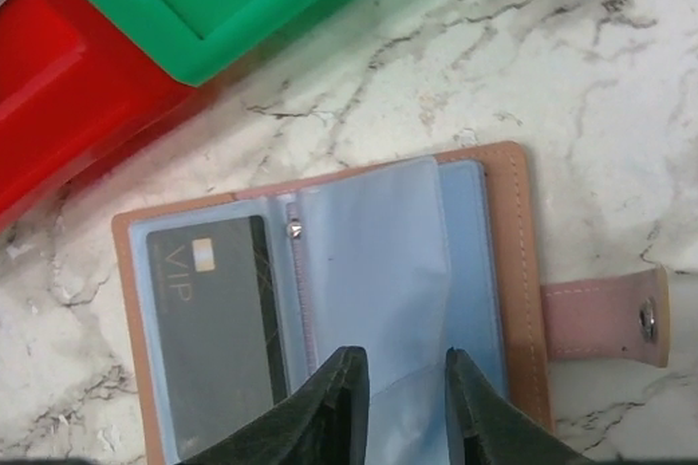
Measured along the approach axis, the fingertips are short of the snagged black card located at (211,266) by 2 in.
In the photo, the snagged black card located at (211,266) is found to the left of the gripper.
